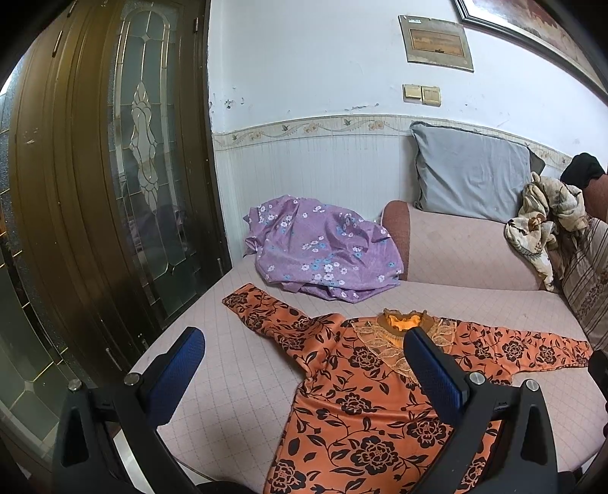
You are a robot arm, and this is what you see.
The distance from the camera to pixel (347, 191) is 103.3 cm.
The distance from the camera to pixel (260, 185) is 116.7 cm.
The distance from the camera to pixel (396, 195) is 96.0 cm.
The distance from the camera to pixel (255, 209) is 107.4 cm.
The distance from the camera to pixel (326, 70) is 81.4 cm.
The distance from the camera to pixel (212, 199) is 114.2 cm.
